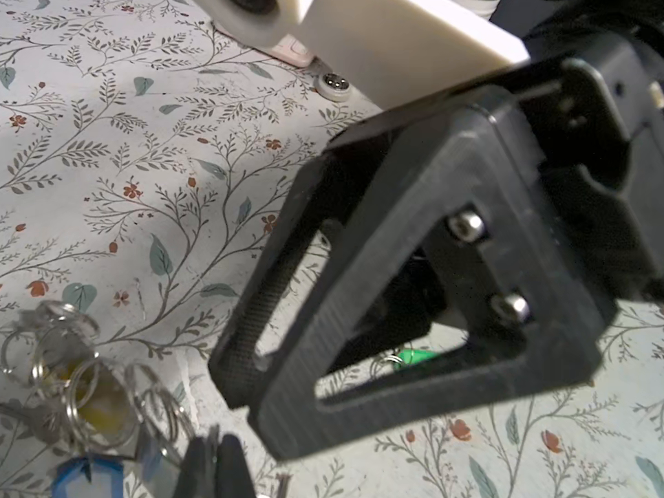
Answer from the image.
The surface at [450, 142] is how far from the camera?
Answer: 113 millimeters
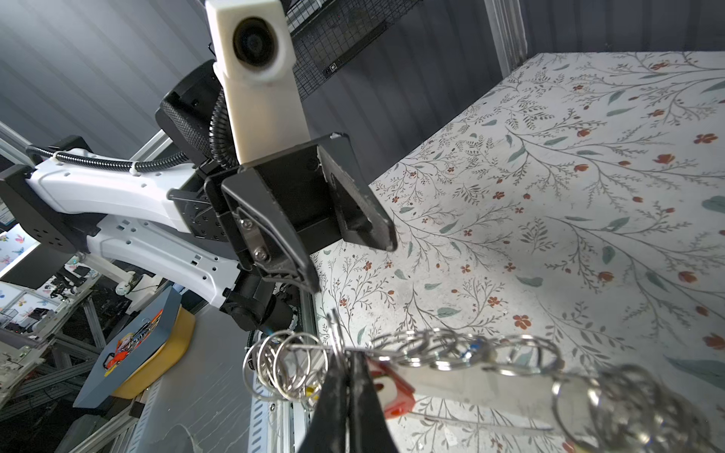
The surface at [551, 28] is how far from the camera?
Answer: 559 millimeters
